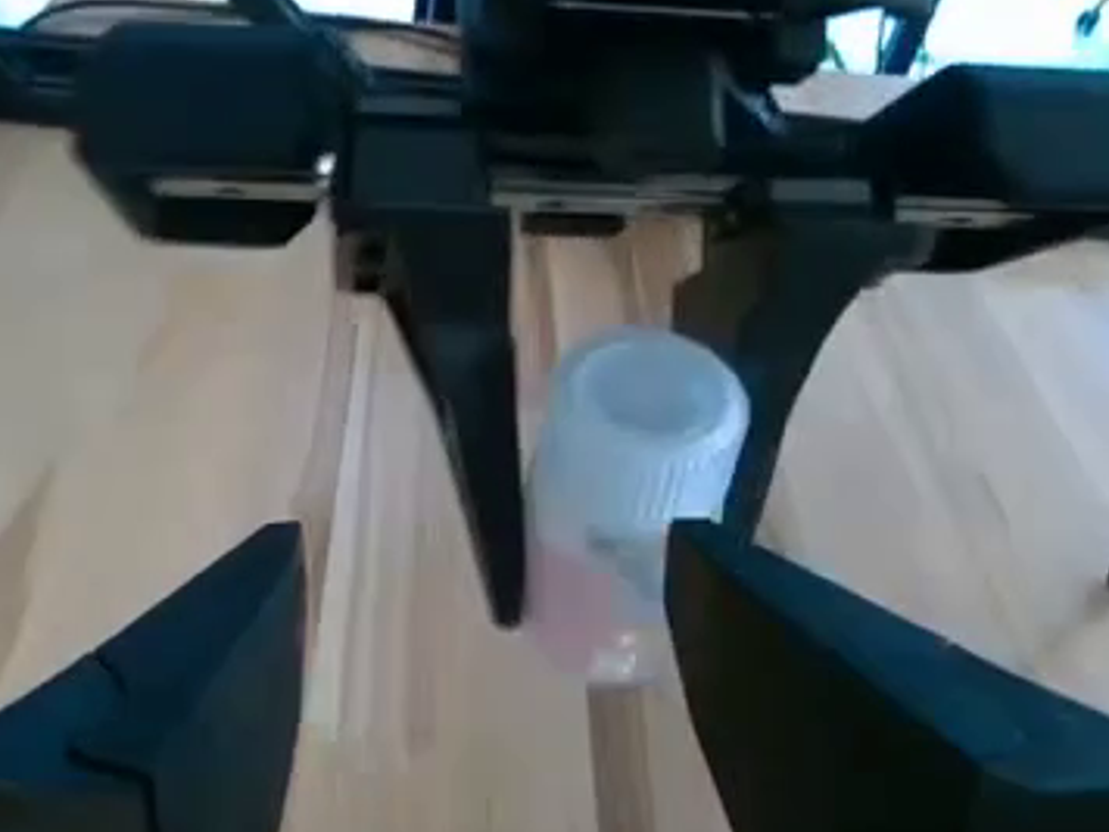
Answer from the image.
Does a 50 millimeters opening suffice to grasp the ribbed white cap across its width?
yes
